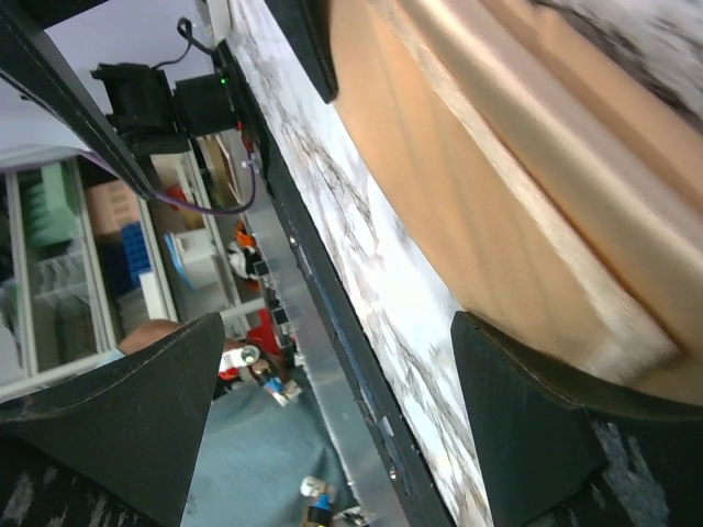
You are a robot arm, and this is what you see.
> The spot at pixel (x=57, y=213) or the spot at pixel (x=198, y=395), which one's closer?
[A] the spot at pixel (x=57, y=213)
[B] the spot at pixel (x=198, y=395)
B
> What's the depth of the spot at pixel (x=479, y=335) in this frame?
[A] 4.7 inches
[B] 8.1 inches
A
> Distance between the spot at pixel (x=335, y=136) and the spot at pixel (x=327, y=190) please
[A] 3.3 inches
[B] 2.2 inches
B
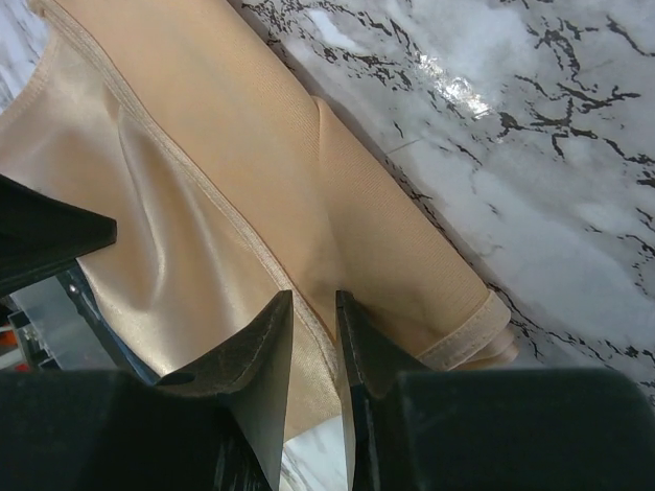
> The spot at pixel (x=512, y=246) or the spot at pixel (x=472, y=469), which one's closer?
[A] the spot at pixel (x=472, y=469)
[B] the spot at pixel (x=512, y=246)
A
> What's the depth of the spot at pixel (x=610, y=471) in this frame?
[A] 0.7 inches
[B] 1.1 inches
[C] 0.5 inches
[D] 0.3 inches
B
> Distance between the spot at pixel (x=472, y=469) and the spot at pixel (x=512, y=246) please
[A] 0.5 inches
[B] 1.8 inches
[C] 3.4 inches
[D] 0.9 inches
C
